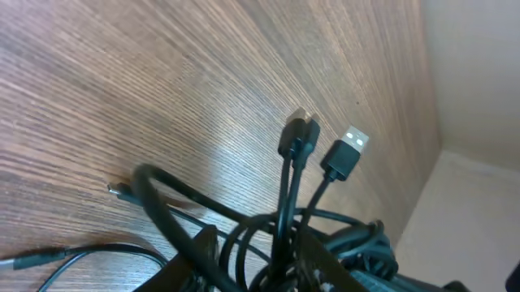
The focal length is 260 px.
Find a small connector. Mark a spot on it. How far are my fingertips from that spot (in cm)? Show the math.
Where the fingertips would meet: at (257, 239), depth ≈ 9.5 cm
Small connector: at (340, 161), depth ≈ 15.1 cm
Forward = object depth − fingertip depth = 15.1 − 9.5 = 5.6 cm
Right of the fingertips ≈ 4.6 cm
Down from the fingertips ≈ -2.5 cm
Distance = √(forward² + right² + down²) = √(5.6² + 4.6² + (-2.5)²) = 7.7 cm
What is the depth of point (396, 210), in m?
0.612
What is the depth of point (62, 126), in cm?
13.2
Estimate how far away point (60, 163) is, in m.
0.136
